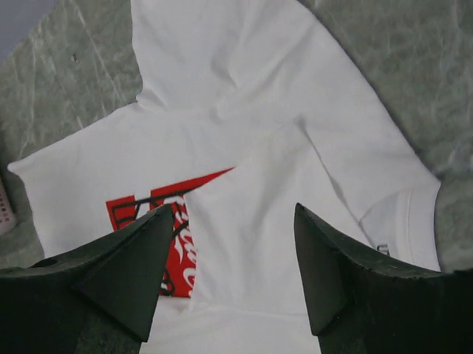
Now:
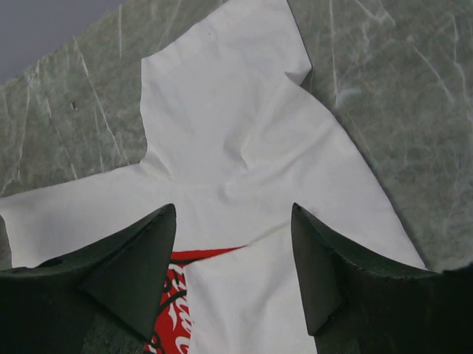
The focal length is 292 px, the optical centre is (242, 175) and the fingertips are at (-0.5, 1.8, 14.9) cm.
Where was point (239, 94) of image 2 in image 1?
[222, 11]
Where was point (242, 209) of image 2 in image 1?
[233, 127]
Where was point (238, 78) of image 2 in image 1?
out of view
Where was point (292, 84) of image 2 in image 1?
out of view
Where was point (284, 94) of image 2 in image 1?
out of view
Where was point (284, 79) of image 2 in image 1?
out of view
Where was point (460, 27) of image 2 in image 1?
out of view
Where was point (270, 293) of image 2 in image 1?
[267, 208]
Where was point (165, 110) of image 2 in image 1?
[155, 42]
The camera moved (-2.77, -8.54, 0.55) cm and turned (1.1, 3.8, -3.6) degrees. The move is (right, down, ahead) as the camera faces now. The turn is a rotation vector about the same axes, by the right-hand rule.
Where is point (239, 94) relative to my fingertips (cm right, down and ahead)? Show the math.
In image 1: (222, 11)
Lens distortion: small
Without the rotation = (222, 11) rotated by (-1.1, -3.8, 3.6) degrees = (213, 16)
Parallax in y = 16 - 94 = -78 px
Pixels from centre = 16 - 175 = -159 px
Depth = (focal length * move down - pixels from centre * move ahead) / parallax = (292 * (-8.54) - (-159) * 0.55) / (-78) = (-2493.68 - (-87.45)) / (-78) = -2406.23 / (-78) = 30.8 cm
Right of the camera = (x - centre x) * depth / focal length = (239 - 242) * 30.8 / 292 = -0.3 cm
Down from the camera = (y - centre y) * depth / focal length = (94 - 175) * 30.8 / 292 = -8.5 cm
Offset = (right, down, depth) - fingertips = (-0.3, -8.5, 30.8) - (-0.5, 1.8, 14.9) = (0.2, -10.3, 15.9) cm
Between the fingers? no
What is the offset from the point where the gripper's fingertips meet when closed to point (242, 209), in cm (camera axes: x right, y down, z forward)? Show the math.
In image 1: (233, 127)
Lens distortion: small
Without the rotation = (233, 127) rotated by (-1.1, -3.8, 3.6) degrees = (216, 131)
Parallax in y = 131 - 209 = -78 px
Pixels from centre = 131 - 175 = -44 px
Depth = (focal length * move down - pixels from centre * move ahead) / parallax = (292 * (-8.54) - (-44) * 0.55) / (-78) = (-2493.68 - (-24.2)) / (-78) = -2469.48 / (-78) = 31.7 cm
Right of the camera = (x - centre x) * depth / focal length = (242 - 242) * 31.7 / 292 = 0.0 cm
Down from the camera = (y - centre y) * depth / focal length = (209 - 175) * 31.7 / 292 = 3.7 cm
Offset = (right, down, depth) - fingertips = (0.0, 3.7, 31.7) - (-0.5, 1.8, 14.9) = (0.5, 1.9, 16.8) cm
Between the fingers? no
